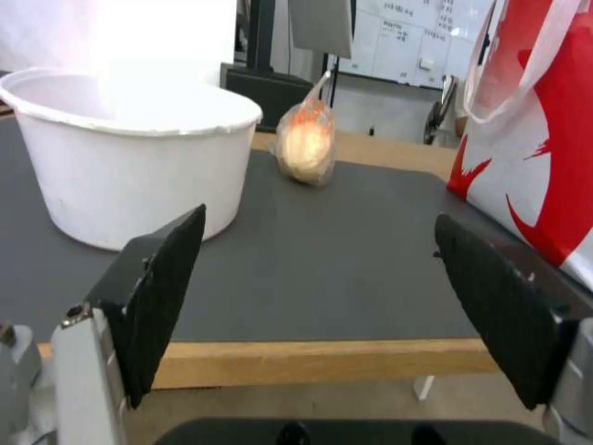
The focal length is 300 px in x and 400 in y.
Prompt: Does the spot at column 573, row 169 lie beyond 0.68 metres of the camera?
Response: no

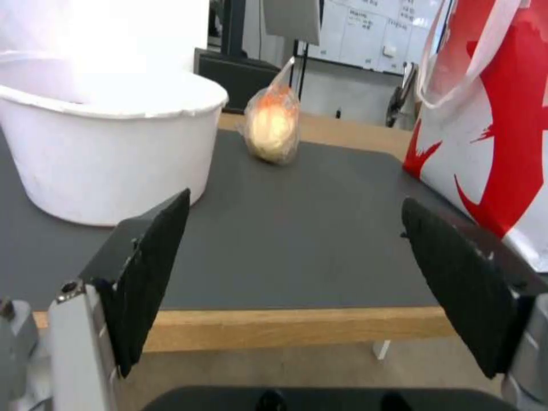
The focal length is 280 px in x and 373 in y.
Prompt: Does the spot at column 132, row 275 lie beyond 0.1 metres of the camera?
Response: no

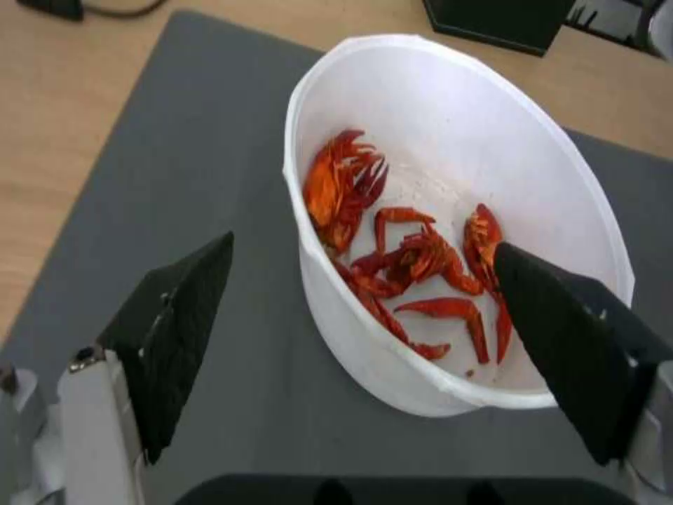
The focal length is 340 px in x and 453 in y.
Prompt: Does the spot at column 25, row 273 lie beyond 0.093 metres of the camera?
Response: yes

